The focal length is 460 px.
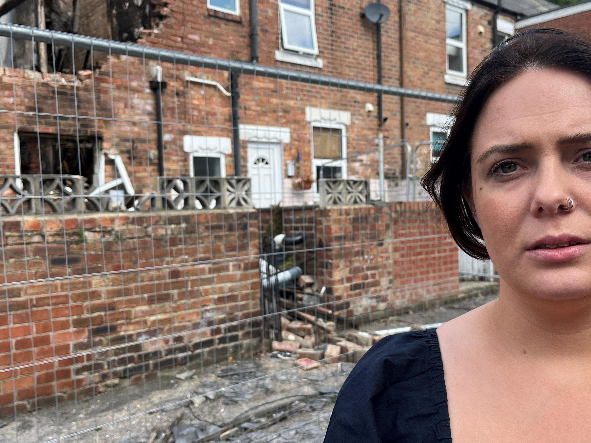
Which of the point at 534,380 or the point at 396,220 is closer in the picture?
the point at 534,380

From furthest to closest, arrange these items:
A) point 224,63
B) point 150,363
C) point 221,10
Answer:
point 221,10 → point 150,363 → point 224,63

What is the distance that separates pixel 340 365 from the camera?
163 inches

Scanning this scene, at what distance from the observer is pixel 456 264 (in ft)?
18.0

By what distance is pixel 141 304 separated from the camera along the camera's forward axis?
3744 millimetres

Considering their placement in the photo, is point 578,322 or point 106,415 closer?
point 578,322

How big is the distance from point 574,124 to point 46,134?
352 inches

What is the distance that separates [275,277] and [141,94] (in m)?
5.57

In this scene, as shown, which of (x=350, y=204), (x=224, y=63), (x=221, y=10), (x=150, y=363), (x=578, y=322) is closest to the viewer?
(x=578, y=322)

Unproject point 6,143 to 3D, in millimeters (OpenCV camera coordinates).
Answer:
(-4498, -1211, 7414)

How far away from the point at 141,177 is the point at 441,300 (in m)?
5.52

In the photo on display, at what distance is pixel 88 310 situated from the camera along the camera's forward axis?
11.5 feet

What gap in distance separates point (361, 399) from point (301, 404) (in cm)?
257

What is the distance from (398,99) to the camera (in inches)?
461

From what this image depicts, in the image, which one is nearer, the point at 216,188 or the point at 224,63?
the point at 224,63

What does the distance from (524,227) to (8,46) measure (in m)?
12.6

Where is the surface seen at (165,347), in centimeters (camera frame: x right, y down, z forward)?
(-107, 104, 384)

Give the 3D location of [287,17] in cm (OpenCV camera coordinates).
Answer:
(-17, -448, 1010)

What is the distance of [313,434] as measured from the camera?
320 cm

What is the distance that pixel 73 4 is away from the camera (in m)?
10.6

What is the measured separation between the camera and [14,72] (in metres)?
7.66

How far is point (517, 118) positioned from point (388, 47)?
11.5 meters

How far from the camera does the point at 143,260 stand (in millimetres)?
3769
